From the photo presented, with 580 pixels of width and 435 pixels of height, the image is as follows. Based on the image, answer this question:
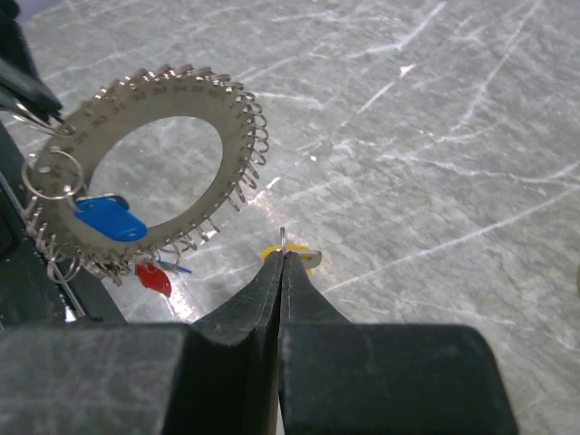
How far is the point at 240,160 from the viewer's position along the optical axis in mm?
225

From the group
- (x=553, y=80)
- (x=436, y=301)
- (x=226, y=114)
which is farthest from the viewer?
(x=553, y=80)

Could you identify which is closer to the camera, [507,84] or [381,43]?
[507,84]

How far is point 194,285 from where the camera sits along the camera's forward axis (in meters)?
0.355

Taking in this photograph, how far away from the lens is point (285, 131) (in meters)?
0.412

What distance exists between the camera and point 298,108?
423 mm

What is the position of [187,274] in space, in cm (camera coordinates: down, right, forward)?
(5.9, -11.1, 36.0)

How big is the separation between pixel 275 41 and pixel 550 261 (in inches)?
15.96

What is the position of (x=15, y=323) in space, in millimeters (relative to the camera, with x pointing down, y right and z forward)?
(111, -286, 360)

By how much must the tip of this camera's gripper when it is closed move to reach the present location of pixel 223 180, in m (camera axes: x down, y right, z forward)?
(-0.041, -0.043, 0.084)

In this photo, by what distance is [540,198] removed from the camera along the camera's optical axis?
0.344 meters

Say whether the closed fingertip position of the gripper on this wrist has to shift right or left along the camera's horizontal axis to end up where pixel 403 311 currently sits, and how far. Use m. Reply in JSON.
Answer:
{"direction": "right", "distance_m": 0.102}

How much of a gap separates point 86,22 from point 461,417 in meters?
0.683

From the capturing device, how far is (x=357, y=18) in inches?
18.41

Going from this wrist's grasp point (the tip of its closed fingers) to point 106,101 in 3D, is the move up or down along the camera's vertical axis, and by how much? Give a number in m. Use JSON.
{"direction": "up", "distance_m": 0.069}

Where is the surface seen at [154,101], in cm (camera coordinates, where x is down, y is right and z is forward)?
(-5.5, -6.9, 17.1)

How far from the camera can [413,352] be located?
0.106 ft

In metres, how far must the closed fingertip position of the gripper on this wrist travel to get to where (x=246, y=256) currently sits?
0.216

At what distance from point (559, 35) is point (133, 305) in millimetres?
565

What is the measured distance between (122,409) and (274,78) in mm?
457

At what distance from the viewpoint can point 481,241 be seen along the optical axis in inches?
13.22

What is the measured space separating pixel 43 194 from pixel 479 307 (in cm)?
33.0

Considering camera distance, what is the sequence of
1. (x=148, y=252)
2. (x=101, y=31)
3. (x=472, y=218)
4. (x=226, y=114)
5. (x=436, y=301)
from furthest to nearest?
(x=101, y=31) → (x=472, y=218) → (x=436, y=301) → (x=148, y=252) → (x=226, y=114)

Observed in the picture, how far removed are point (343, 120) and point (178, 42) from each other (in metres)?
0.269

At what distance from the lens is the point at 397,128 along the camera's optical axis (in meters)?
0.395

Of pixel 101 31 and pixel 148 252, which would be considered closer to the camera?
pixel 148 252
